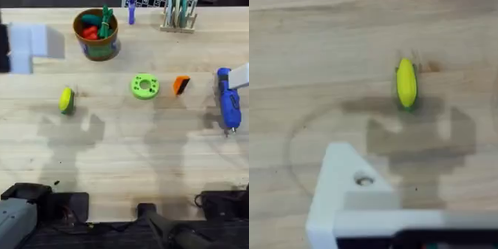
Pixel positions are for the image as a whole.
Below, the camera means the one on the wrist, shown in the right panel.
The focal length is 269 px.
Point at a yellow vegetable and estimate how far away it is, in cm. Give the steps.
Pixel: (406, 84)
Endpoints: (396, 84), (417, 84)
Size in the image = 417 − 396 = 21 px
True size ≈ 3.7 cm
Depth = focal length × true size / size in the image = 269 × 3.7 / 21 = 47.4 cm
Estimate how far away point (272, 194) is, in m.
0.461
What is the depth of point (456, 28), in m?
0.512
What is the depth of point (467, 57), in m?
0.508
